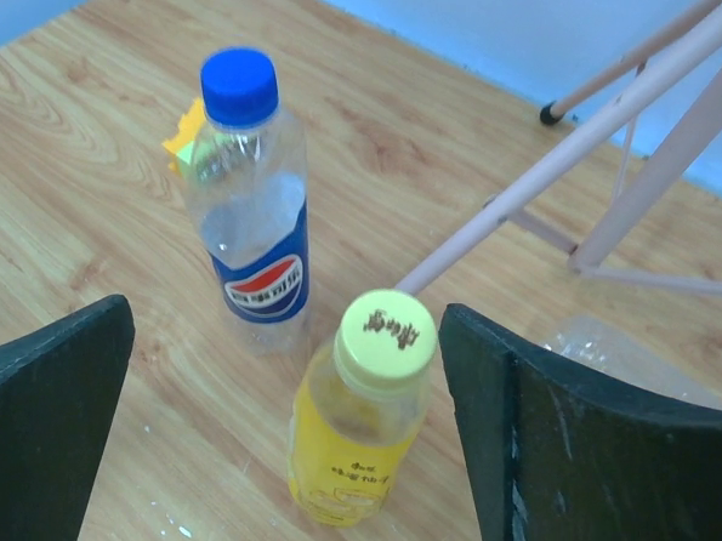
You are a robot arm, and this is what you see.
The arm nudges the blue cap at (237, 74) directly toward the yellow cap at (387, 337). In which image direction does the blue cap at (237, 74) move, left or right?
right

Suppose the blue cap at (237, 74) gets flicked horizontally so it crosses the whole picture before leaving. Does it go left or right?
right

